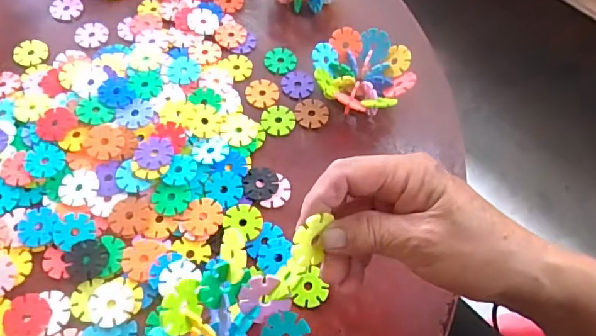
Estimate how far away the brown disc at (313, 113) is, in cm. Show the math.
Edge pixels: (294, 113), (329, 113)
Physical size ~ 3.3 cm
Size in the image = 329 - 294 = 35 px
Focal length ~ 450 px
Depth = focal length * physical size / size in the image = 450 * 3.3 / 35 = 42.4 cm
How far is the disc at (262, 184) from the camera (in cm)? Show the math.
Edge pixels: (242, 184), (278, 184)
Physical size ~ 3.1 cm
Size in the image = 278 - 242 = 36 px
Depth = focal length * physical size / size in the image = 450 * 3.1 / 36 = 38.8 cm
